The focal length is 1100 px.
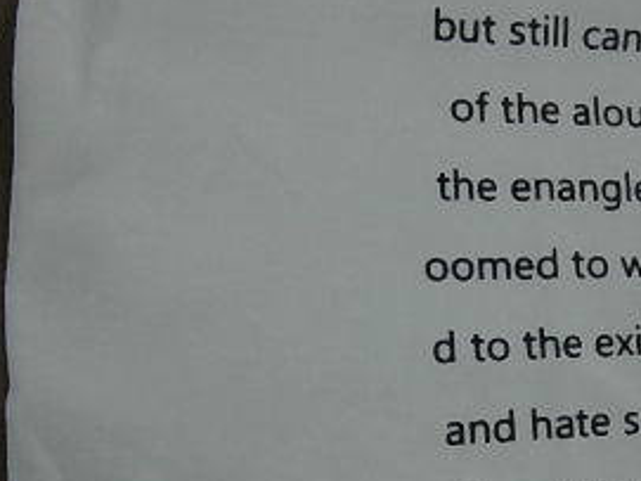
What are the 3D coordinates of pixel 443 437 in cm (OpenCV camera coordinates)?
(3.3, 5.3, 29.3)

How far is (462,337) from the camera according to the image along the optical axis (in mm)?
299

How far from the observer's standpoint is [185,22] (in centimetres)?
29.7

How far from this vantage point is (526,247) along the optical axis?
0.31m

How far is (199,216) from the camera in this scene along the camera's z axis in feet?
0.95

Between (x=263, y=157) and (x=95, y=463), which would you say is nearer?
(x=95, y=463)

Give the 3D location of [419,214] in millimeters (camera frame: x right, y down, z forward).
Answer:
(27, -7, 302)

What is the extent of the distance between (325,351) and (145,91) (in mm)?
81

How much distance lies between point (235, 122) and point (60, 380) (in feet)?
0.26

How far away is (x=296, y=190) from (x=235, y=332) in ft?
0.14

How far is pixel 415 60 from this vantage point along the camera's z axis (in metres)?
0.31

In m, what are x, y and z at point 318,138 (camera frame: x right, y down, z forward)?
(0.000, -0.027, 0.300)

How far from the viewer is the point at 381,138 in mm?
304

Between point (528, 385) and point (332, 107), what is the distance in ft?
0.30

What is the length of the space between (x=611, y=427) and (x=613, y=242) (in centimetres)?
5.4

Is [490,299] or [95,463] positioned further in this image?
[490,299]

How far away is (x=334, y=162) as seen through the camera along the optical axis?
0.983 feet

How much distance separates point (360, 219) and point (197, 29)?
6.4 centimetres

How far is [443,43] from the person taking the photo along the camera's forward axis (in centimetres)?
31.1

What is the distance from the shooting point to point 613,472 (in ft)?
0.99
